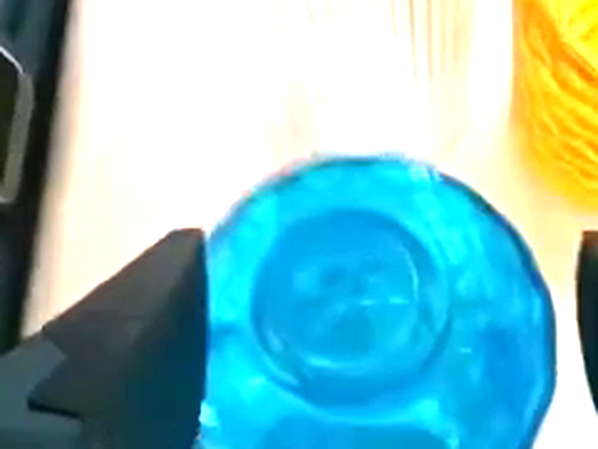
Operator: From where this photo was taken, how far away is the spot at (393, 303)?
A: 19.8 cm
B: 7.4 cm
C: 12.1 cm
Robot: C
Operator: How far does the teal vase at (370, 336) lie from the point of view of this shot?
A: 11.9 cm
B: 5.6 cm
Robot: A
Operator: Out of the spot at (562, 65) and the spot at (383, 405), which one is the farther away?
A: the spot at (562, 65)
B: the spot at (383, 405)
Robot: A
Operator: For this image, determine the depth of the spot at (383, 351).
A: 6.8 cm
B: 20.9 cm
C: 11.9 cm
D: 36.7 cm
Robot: C
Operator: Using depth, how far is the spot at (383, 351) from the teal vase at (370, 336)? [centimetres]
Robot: 0.3 cm
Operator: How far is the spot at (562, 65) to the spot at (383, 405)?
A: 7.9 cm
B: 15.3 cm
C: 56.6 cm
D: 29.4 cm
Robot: A
